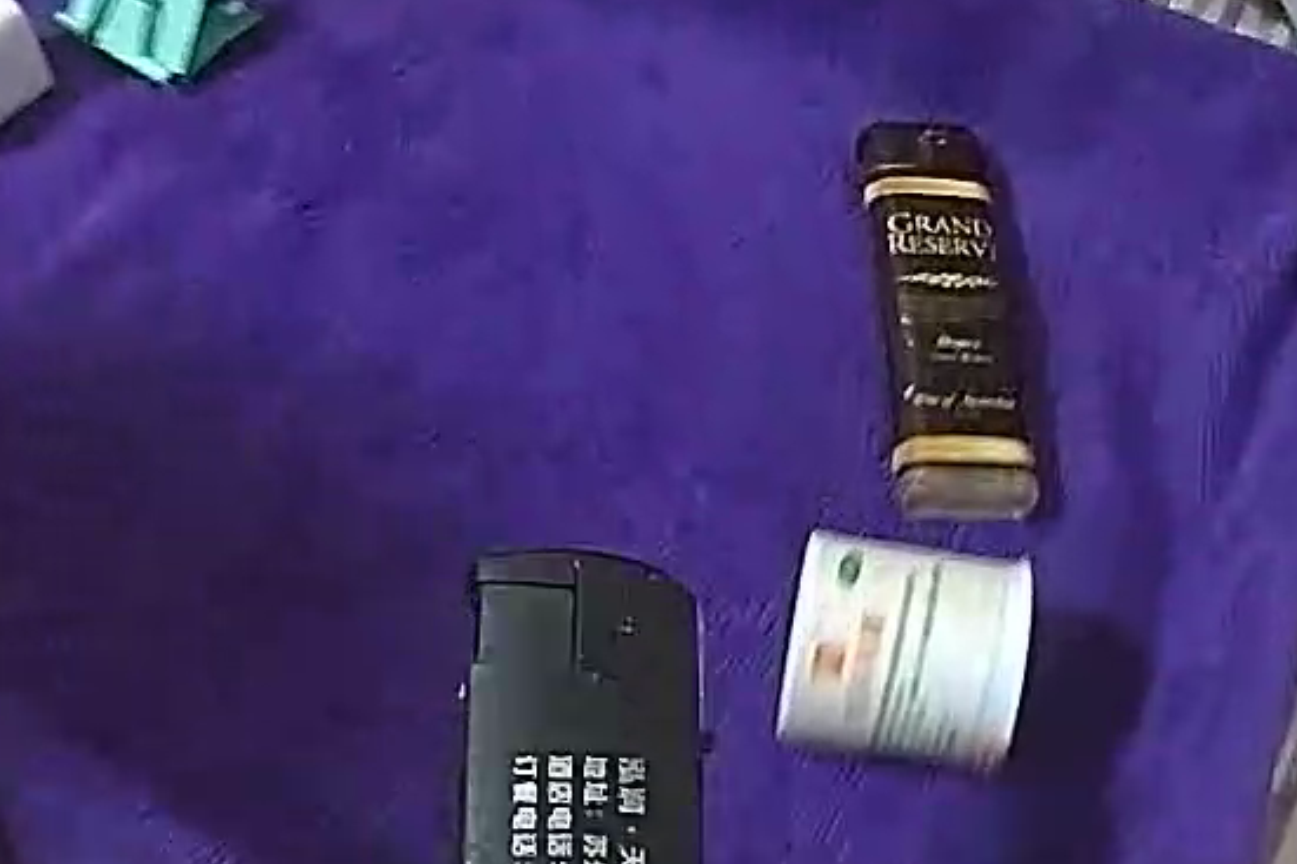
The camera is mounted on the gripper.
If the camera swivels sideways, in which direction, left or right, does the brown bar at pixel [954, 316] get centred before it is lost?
right

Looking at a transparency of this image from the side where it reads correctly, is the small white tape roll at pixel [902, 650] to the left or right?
right

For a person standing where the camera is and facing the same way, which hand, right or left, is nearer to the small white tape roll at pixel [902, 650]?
right

